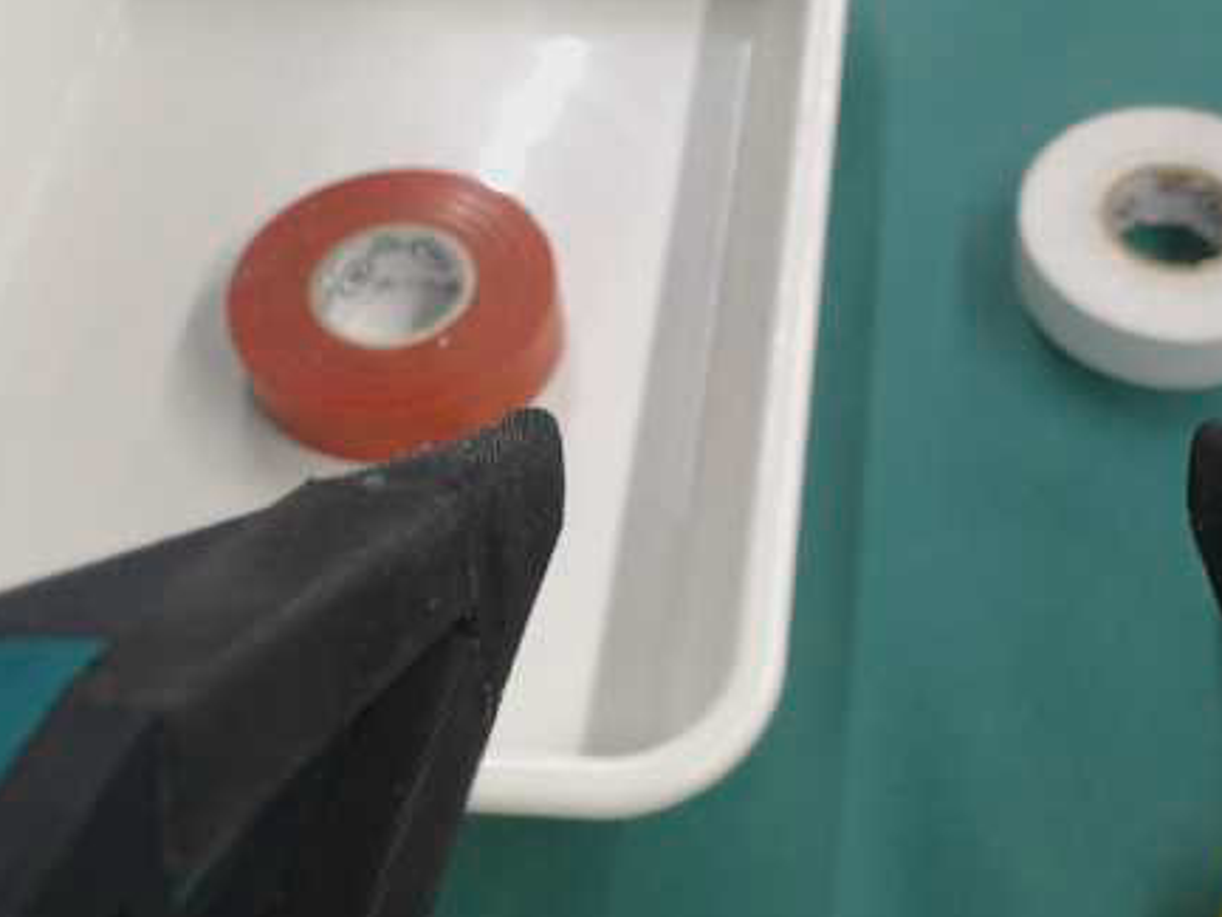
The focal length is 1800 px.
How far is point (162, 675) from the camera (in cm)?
9.5
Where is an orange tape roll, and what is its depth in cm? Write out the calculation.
Pixel: (393, 303)
Edge pixels: (240, 356), (551, 263)
Size in pixels = sqrt((551 - 240)**2 + (356 - 263)**2) = 325 px
Physical size ~ 7.1 cm
Distance = focal length * physical size / size in pixels = 1800 * 7.1 / 325 = 39.3 cm
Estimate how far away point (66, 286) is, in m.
0.430
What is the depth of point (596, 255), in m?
0.443
